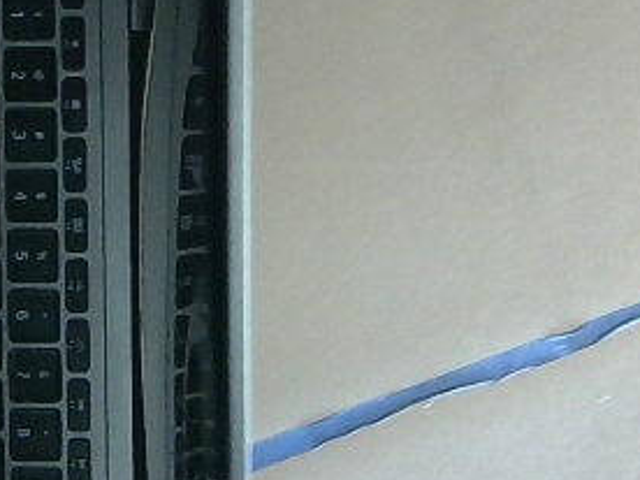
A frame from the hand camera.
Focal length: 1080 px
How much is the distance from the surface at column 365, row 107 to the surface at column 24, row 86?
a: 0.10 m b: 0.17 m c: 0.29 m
b
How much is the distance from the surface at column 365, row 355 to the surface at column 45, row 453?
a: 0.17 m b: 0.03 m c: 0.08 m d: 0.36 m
a
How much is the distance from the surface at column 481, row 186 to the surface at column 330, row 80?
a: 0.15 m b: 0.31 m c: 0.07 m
c
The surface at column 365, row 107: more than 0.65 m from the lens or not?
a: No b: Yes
a
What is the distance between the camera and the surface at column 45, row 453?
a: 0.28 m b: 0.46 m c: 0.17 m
a
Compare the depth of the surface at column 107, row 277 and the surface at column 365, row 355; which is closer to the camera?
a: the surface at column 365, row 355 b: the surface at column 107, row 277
b
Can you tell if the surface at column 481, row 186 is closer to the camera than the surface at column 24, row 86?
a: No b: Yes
a
